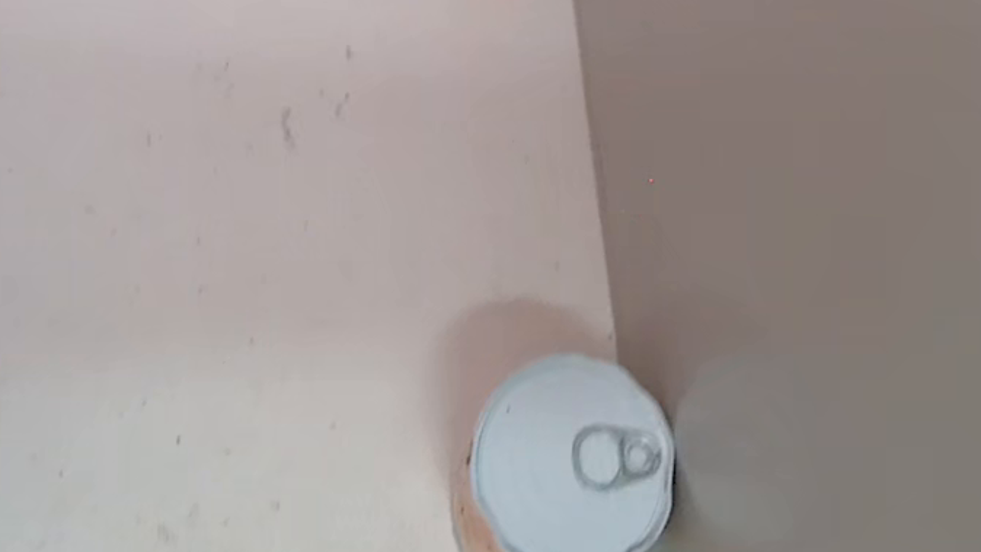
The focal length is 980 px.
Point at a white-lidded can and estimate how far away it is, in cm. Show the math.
Location: (564, 493)
Edges: (456, 481), (673, 481)
Span in pixels = 673 - 456 = 217 px
Physical span ~ 7.7 cm
Distance = focal length * physical span / span in pixels = 980 * 7.7 / 217 = 34.8 cm
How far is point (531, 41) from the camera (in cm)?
51.8
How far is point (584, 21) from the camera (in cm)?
51.1
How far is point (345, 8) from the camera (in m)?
0.500
